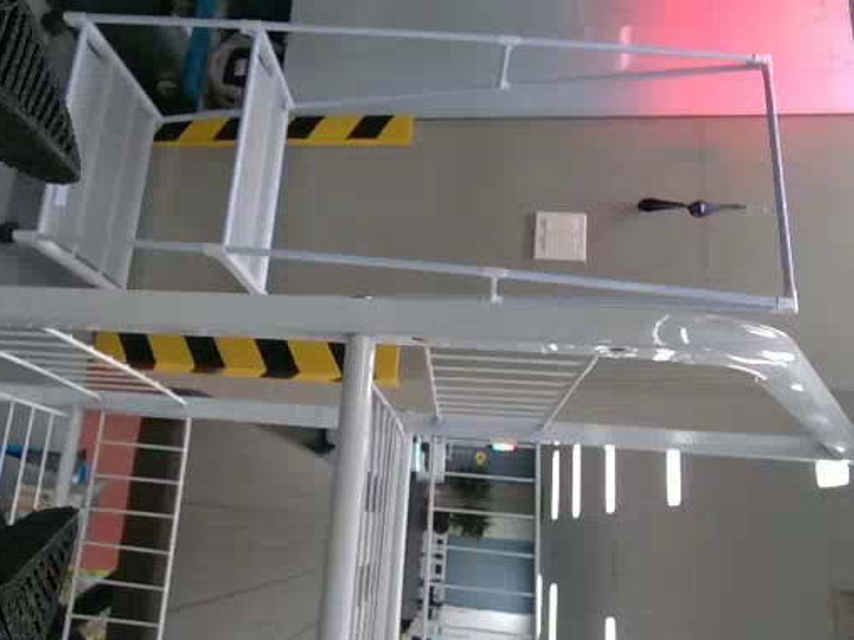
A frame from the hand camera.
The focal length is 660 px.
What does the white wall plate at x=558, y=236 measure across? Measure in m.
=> 0.13 meters
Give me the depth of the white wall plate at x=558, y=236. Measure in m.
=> 1.57 meters
